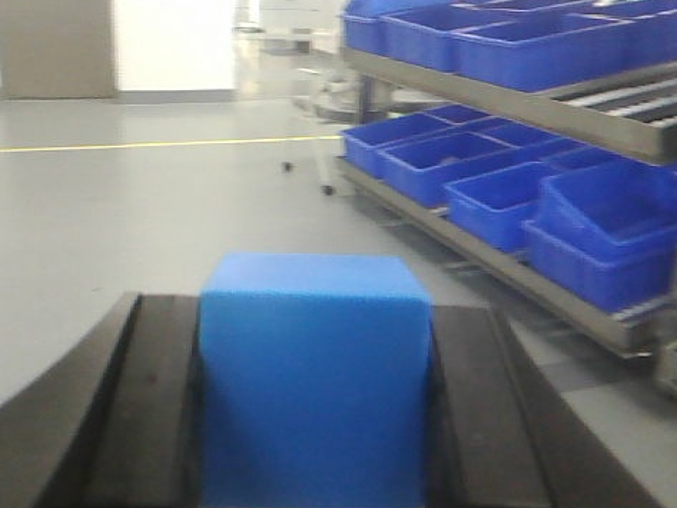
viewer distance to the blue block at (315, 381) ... 0.3 feet
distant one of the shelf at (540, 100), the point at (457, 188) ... the point at (457, 188)
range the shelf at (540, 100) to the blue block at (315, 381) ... 6.6 feet
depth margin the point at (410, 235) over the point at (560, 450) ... 9.2 feet
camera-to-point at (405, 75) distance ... 8.4 feet
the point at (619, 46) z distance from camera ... 6.9 feet
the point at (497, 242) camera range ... 7.2 feet
